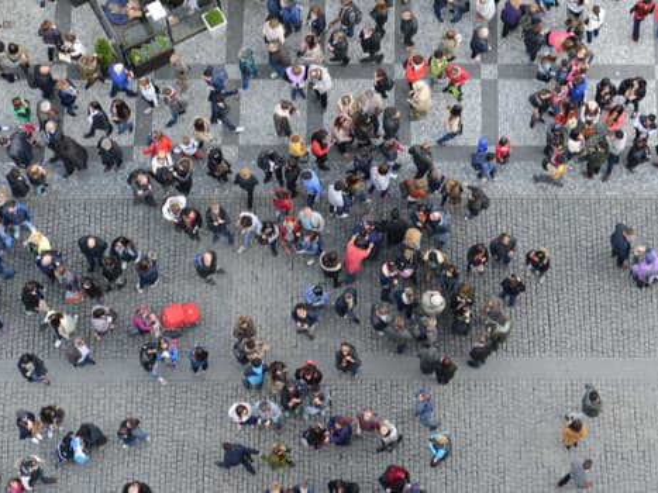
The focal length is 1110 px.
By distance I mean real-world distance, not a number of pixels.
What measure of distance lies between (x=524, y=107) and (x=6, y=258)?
39.8ft

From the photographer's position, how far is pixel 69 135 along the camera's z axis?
84.3 ft

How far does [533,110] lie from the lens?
83.3ft

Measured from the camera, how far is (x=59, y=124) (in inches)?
1009

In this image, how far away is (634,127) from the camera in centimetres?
2477

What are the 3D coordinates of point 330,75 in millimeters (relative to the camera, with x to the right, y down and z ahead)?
(35, -4027, 26120)

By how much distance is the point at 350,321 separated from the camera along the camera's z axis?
23591mm

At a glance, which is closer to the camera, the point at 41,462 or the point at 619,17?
the point at 41,462

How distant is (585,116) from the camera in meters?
24.0

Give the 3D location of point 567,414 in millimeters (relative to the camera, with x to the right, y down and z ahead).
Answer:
(4879, 3451, 22614)

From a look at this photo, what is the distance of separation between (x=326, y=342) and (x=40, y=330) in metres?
6.06

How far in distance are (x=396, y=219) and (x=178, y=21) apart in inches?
310

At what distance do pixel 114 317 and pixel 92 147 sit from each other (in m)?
4.61

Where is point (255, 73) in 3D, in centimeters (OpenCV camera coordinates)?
(-171, -404, 2602)

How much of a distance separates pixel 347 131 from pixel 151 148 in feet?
13.9

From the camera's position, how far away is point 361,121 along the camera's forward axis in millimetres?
23631

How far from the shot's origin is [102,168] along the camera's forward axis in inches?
989

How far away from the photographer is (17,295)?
2405cm

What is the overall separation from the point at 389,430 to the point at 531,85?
925 centimetres
